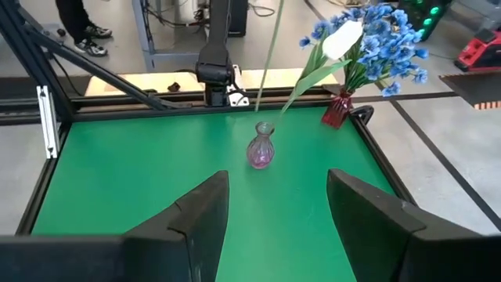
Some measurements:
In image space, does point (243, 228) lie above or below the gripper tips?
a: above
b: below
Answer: b
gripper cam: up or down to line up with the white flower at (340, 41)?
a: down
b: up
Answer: b
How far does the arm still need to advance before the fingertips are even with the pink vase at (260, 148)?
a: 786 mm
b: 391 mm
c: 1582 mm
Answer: b
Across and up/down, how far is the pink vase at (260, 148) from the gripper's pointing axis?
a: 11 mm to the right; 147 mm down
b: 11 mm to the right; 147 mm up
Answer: a
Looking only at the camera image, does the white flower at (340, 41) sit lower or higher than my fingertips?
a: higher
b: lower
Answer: a
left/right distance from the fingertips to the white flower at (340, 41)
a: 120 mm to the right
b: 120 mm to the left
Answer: a
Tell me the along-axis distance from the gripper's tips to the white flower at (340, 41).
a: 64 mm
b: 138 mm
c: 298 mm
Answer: c
